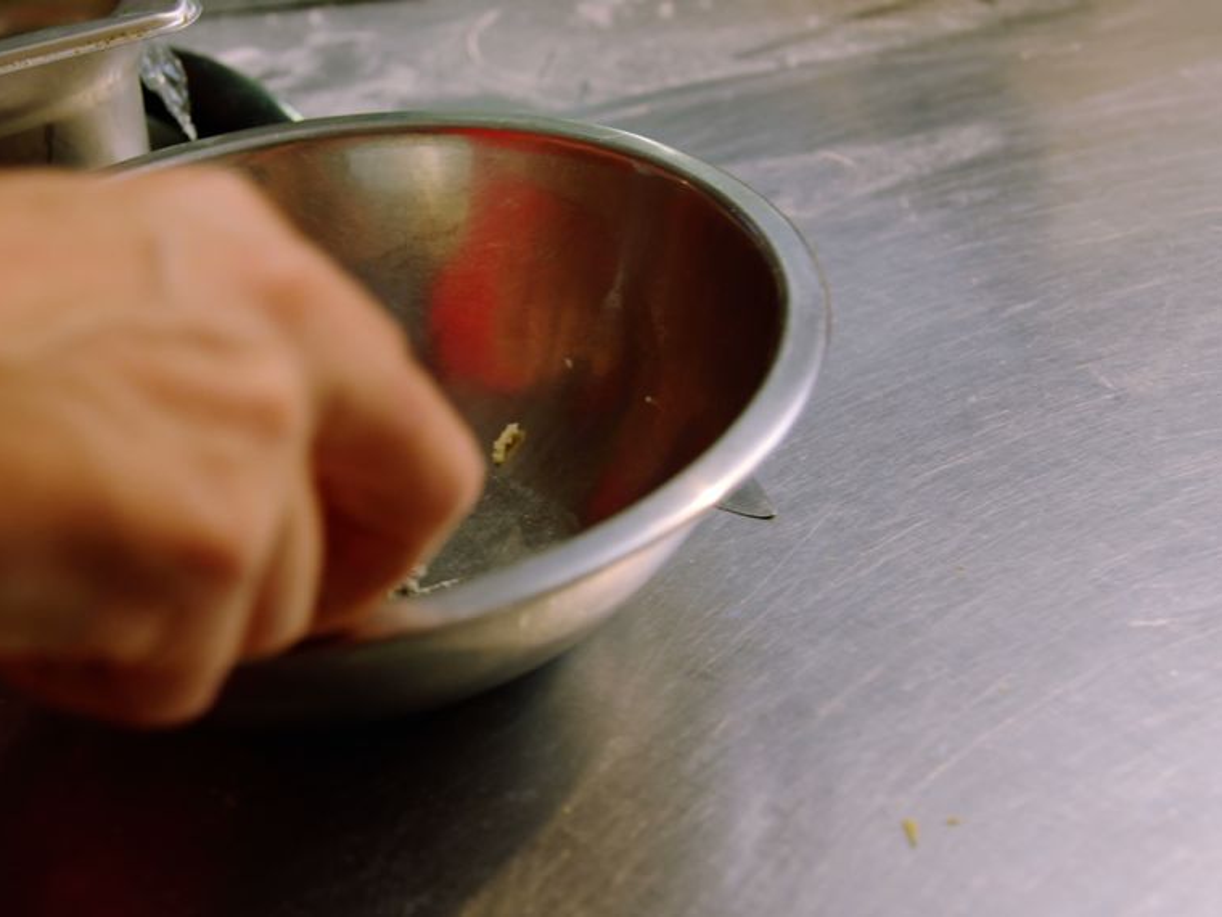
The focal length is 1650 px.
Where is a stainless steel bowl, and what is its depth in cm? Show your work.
Location: (553, 353)
Edge pixels: (476, 692), (590, 129)
Size in the image = sqrt((590 - 476)**2 + (692 - 129)**2) = 574 px
Actual size ~ 15.0 cm
Distance from the camera = focal length * actual size / size in the image = 1650 * 15.0 / 574 = 43.1 cm
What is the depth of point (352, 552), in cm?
27.2
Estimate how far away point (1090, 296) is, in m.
0.500
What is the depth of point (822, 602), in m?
0.387
